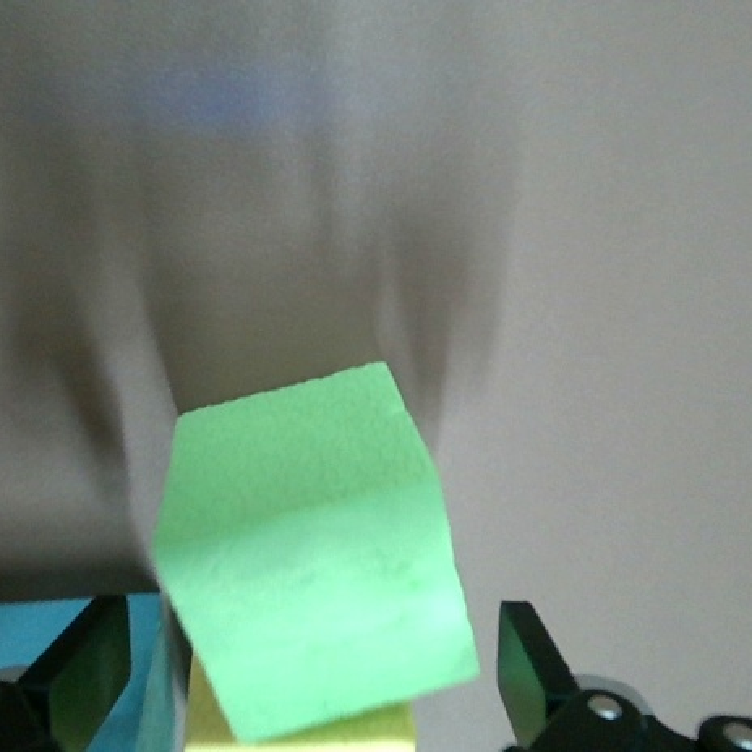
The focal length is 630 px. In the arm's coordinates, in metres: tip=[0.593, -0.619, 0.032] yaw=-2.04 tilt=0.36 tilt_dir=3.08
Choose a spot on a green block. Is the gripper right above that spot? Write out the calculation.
Green block: at (310, 551)
Going straight down, the gripper lands at: (315, 633)
Offset right in the image ≈ -0.001 m
Offset up in the image ≈ 0.047 m
Image right, in the arm's axes = (cos(yaw), sin(yaw)) = (cos(-2.04), sin(-2.04)) = (-0.452, -0.892)
Image up, in the arm's axes = (-sin(yaw), cos(yaw)) = (0.892, -0.452)
Move = offset right × image right + offset up × image up = -0.001 × (-0.452, -0.892) + 0.047 × (0.892, -0.452) = (0.042, -0.020) m
Target = tip + move = (0.593, -0.619) + (0.042, -0.020) = (0.635, -0.639) m
Distance to move = √(0.042² + (-0.020)²) = 0.047 m
Lined up (within 0.02 m)? 0.047 ≥ 0.02, so no
